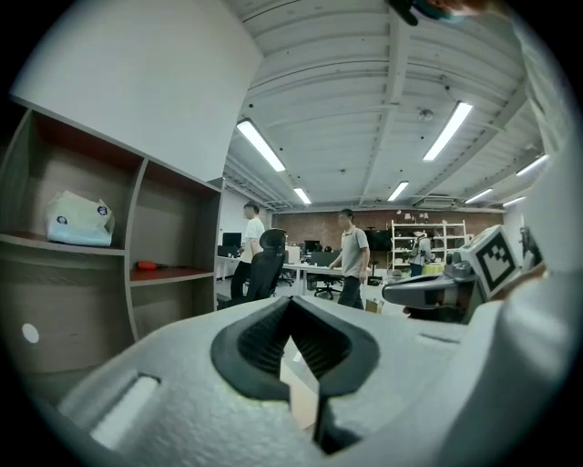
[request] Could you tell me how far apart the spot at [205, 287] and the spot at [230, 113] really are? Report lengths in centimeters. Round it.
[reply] 85 centimeters
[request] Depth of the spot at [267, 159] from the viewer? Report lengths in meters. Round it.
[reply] 2.05 meters
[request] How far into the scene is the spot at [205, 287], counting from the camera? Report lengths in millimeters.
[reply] 406 millimeters
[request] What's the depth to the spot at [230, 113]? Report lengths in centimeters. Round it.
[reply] 58 centimeters
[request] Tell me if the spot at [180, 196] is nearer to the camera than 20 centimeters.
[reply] nope
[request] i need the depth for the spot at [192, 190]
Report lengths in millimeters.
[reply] 393 millimeters
